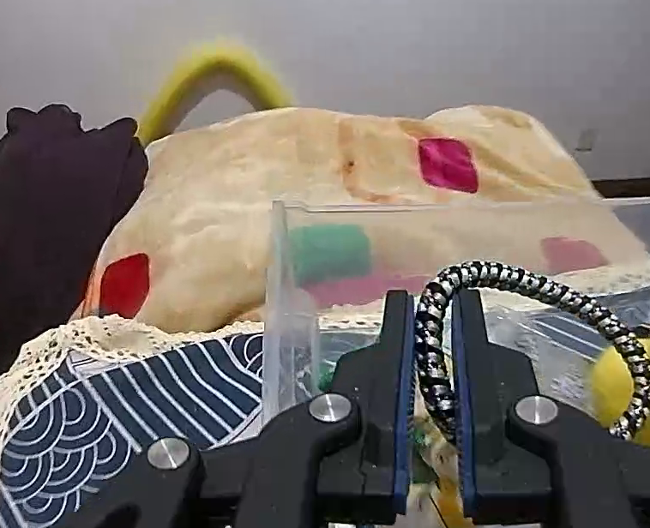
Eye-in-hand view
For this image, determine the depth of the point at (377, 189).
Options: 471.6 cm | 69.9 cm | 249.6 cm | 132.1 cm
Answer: 69.9 cm
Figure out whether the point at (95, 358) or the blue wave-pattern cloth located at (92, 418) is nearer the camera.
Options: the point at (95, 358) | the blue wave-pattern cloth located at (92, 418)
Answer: the blue wave-pattern cloth located at (92, 418)
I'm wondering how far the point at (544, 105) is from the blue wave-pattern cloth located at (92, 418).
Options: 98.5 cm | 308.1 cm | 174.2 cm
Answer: 174.2 cm
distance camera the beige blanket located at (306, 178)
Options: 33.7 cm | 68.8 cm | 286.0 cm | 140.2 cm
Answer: 68.8 cm
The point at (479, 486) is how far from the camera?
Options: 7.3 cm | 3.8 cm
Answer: 7.3 cm
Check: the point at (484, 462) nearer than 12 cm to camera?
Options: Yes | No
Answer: Yes
